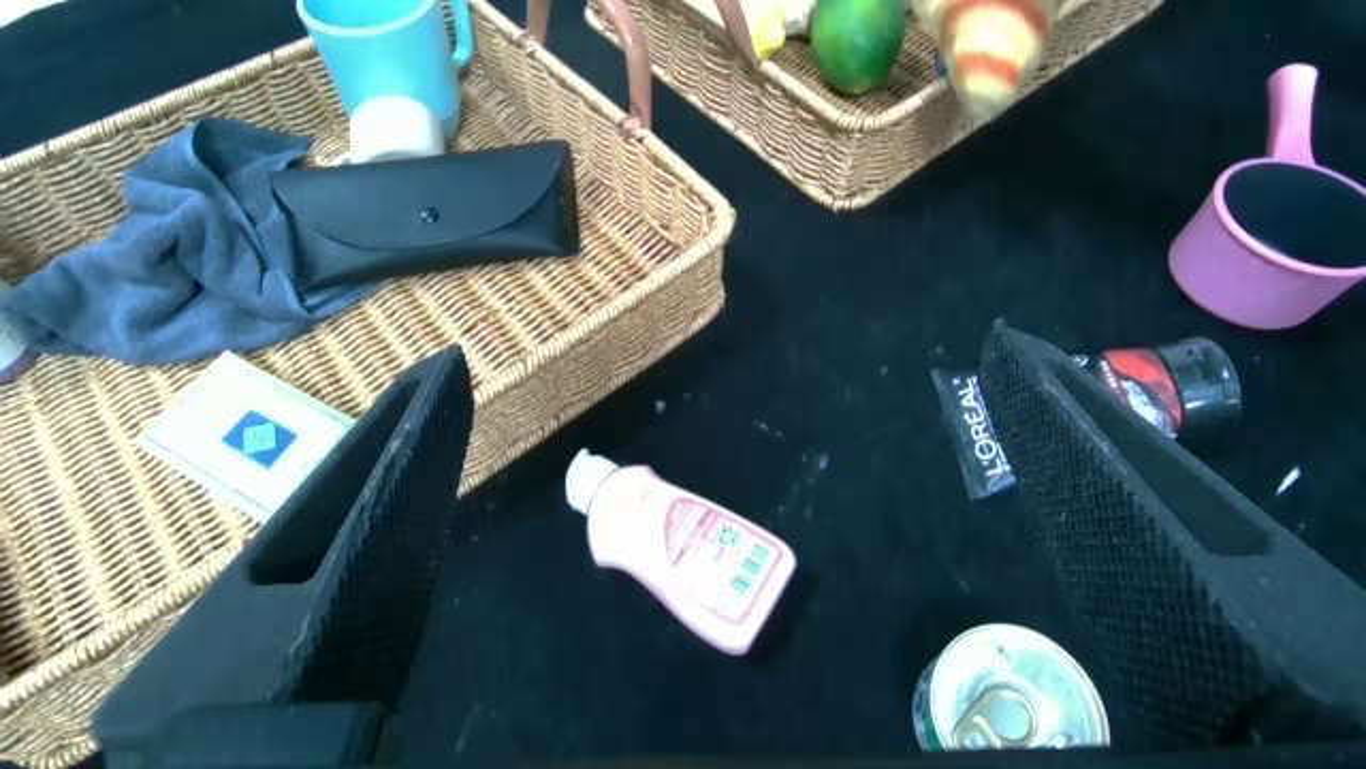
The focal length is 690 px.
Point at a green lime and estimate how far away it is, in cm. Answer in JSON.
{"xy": [856, 56], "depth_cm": 46.3}
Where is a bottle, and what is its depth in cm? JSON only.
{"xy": [709, 562], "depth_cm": 30.0}
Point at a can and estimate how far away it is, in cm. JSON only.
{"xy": [1008, 695], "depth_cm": 26.7}
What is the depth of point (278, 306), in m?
0.382
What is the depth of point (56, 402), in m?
0.375
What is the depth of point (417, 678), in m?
0.305
